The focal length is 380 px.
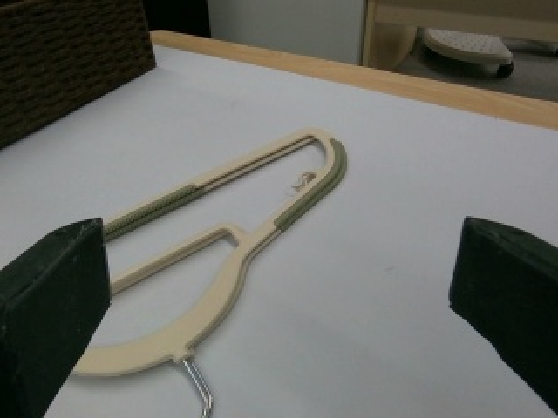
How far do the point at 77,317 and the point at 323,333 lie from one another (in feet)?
0.556

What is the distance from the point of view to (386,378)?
20.3 centimetres

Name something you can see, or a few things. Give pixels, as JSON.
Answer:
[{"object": "flat hanger", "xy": [232, 272]}]

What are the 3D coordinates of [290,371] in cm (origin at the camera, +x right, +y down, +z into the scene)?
(0.6, 8.9, 20.7)

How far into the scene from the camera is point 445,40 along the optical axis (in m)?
1.687

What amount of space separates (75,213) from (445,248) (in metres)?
0.287

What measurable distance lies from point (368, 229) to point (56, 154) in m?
0.318

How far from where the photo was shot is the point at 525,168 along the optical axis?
32.1 centimetres

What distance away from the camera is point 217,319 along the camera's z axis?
0.228m

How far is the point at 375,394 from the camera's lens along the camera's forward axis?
7.78 inches

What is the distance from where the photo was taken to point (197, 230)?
0.287 metres

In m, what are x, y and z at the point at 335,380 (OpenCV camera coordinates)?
(0.029, 0.091, 0.203)

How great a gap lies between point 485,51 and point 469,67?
0.138 m

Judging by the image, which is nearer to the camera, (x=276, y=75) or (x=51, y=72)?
(x=51, y=72)

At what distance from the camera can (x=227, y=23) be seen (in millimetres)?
1663

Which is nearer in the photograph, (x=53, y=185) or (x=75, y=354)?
(x=75, y=354)

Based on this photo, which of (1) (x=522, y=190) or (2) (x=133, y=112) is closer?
(1) (x=522, y=190)

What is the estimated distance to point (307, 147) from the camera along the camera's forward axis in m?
0.359
